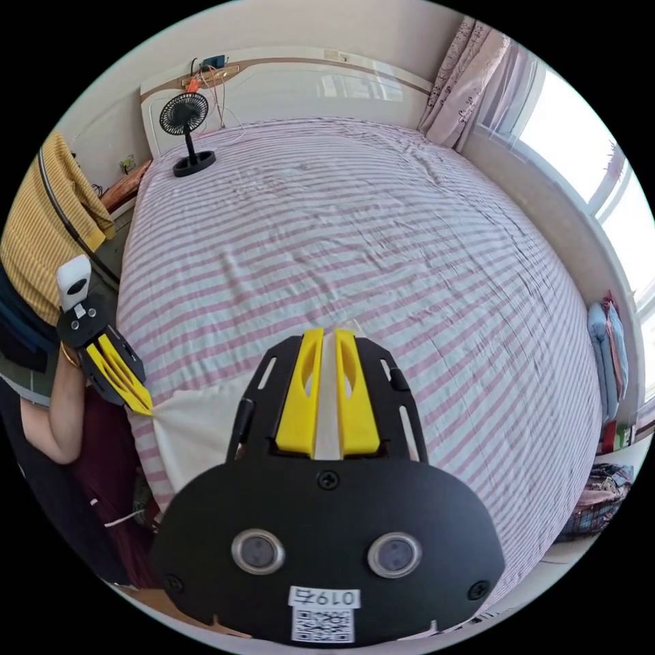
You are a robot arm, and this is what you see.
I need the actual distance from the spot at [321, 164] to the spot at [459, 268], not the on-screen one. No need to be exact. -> roughly 58 cm
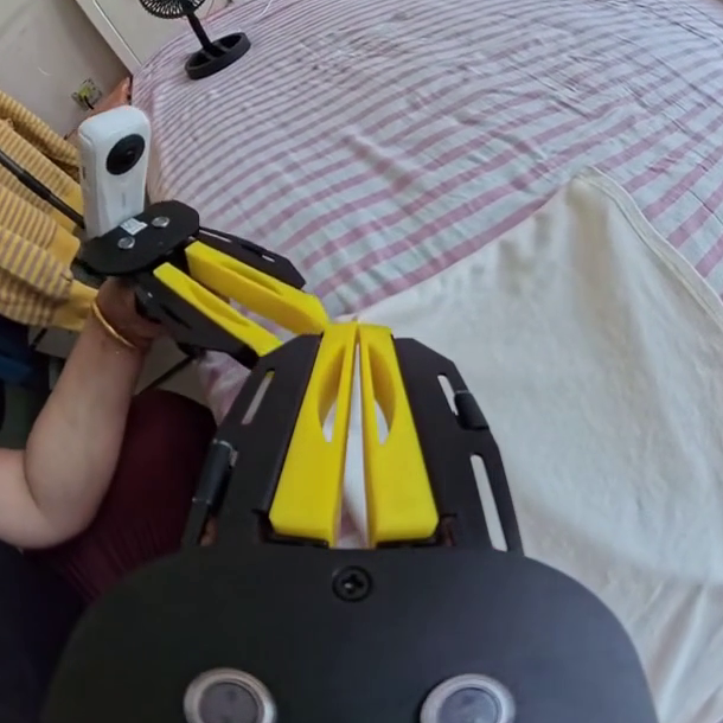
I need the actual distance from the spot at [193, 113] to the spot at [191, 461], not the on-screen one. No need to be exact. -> roughly 68 cm
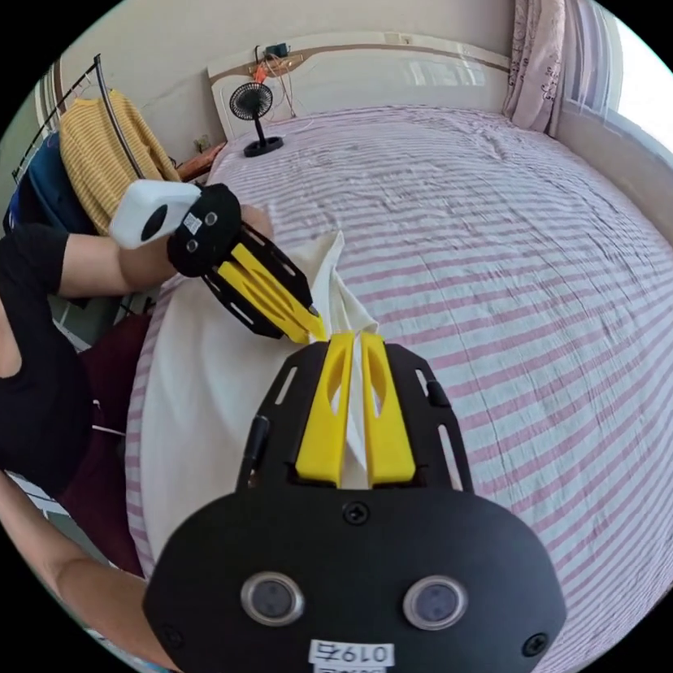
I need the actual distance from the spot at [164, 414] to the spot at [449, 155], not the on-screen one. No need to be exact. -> roughly 105 cm
